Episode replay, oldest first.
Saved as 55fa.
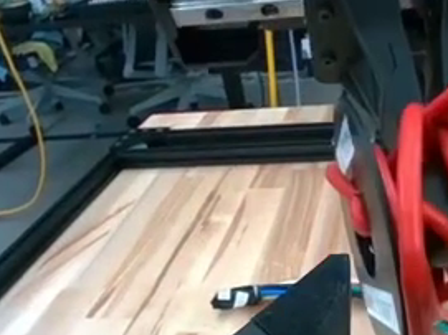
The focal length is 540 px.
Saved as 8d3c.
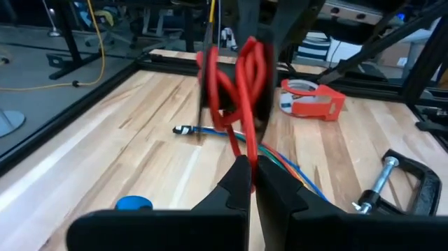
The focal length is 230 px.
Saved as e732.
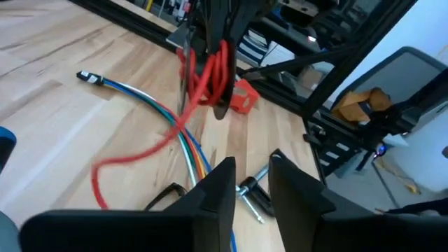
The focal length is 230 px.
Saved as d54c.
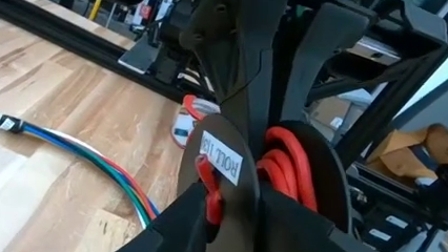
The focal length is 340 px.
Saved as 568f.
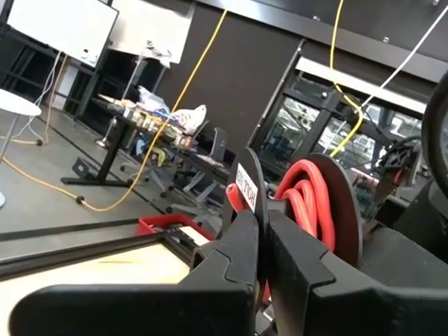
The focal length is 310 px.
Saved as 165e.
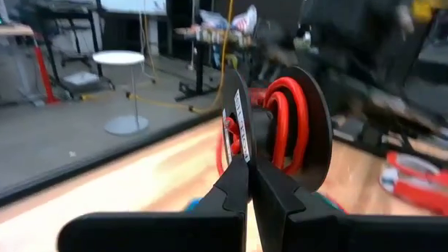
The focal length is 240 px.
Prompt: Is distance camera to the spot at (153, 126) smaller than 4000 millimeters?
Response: Yep

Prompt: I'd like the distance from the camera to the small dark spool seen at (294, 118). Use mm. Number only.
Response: 125

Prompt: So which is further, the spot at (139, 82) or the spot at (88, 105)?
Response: spot at (139, 82)

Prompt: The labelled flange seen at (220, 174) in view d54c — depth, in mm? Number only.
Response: 116

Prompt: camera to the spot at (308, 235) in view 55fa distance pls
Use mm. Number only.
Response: 516

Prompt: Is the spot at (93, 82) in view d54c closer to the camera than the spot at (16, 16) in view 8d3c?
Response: Yep

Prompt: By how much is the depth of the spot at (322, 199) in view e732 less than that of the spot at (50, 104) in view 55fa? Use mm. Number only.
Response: 3628

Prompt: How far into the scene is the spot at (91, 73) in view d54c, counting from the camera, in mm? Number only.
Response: 548

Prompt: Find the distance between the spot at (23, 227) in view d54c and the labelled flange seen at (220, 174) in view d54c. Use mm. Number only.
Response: 248

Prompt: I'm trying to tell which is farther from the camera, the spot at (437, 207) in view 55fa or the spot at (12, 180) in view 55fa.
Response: spot at (12, 180) in view 55fa

